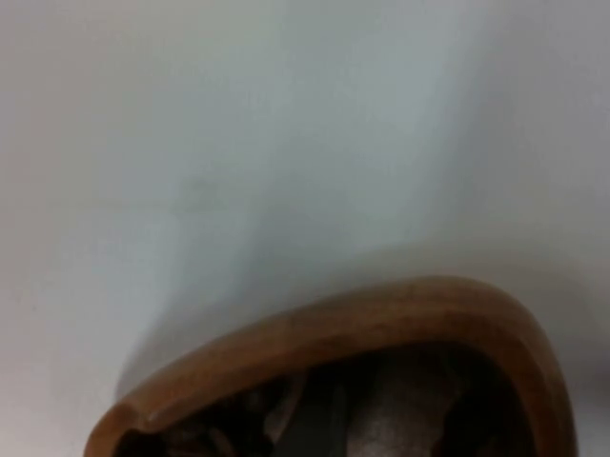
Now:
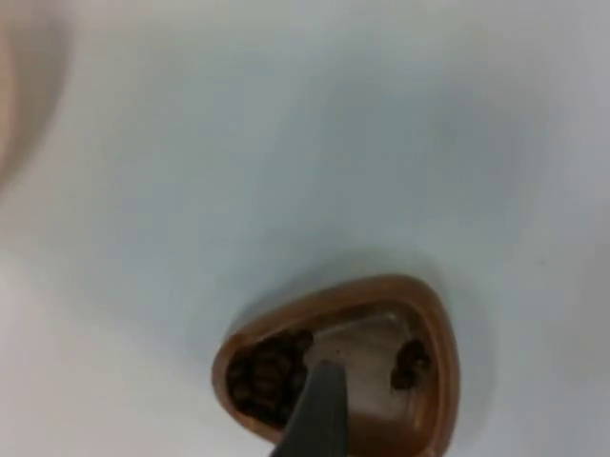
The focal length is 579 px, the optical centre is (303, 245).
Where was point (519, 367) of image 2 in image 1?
out of view
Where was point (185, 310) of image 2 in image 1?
[39, 337]
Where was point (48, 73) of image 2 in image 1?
out of view
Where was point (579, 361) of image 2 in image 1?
out of view
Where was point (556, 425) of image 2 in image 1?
out of view
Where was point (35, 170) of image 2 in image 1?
out of view
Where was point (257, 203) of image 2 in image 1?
[159, 131]
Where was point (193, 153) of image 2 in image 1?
[26, 34]
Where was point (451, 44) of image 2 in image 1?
out of view
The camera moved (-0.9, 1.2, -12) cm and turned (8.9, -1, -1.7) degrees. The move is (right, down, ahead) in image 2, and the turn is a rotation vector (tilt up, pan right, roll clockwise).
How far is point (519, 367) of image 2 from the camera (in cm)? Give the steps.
Match in image 1: out of view, so can't triangulate
Estimated depth ≈ 24.0 cm
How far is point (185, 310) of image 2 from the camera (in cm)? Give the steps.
Match in image 1: (39, 337)
Lens distortion: small
Without the rotation = (39, 337) rotated by (-8.9, 1, 1.7) degrees = (38, 423)
Disparity in x = 38 - 185 = -147 px
Pixels from centre = 38 - 303 = -265 px
Depth = (focal length * move right - pixels from centre * move ahead) / disparity = (579 * (-0.9) - (-265) * (-12)) / (-147) = (-521.1 - 3180) / (-147) = -3701.1 / (-147) = 25.2 cm
